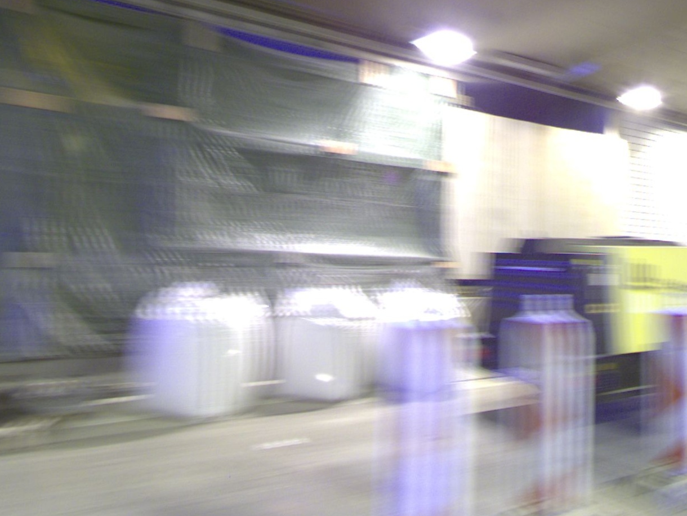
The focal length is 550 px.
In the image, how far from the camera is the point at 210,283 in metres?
6.61

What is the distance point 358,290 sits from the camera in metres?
7.59

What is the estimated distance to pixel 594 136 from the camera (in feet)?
32.1

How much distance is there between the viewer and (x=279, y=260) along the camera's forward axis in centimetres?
714

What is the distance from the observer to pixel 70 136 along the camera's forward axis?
19.8 feet

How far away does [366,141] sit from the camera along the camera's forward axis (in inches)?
304

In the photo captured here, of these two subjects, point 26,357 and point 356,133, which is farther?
point 356,133

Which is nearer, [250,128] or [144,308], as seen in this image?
[144,308]

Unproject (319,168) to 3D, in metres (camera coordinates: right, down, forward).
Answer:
(-0.32, -1.15, 7.46)

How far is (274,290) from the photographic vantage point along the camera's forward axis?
275 inches

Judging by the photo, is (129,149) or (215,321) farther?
(129,149)

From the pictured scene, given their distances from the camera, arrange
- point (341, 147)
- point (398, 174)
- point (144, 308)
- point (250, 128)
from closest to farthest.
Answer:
point (144, 308) < point (250, 128) < point (341, 147) < point (398, 174)

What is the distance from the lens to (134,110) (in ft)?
20.7

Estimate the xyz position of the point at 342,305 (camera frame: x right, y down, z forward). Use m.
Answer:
(-0.01, 0.50, 6.05)

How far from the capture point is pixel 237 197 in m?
7.00

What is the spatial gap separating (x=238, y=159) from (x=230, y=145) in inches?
7.3

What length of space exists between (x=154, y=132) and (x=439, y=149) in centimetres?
403

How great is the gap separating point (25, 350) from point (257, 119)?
3.61 meters

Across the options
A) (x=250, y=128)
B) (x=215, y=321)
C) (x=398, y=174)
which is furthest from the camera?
(x=398, y=174)

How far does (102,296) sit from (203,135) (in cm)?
210

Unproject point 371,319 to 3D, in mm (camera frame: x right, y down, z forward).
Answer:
(345, 704, 6618)

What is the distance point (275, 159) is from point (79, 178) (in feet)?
7.39

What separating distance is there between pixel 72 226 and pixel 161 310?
1692 millimetres
